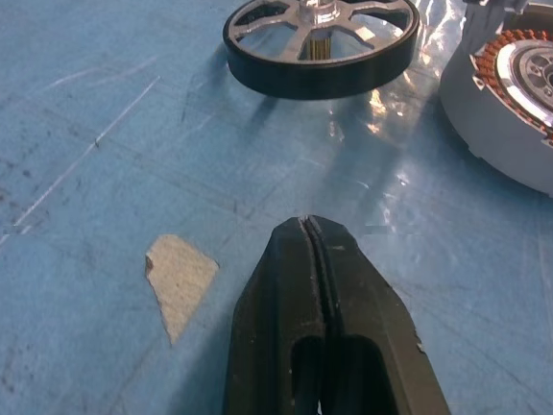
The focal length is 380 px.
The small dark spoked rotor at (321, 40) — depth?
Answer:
0.167 metres
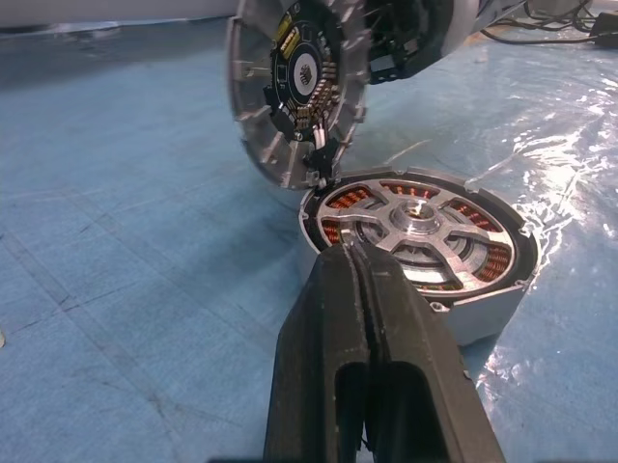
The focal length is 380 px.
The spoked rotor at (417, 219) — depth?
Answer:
0.159 metres
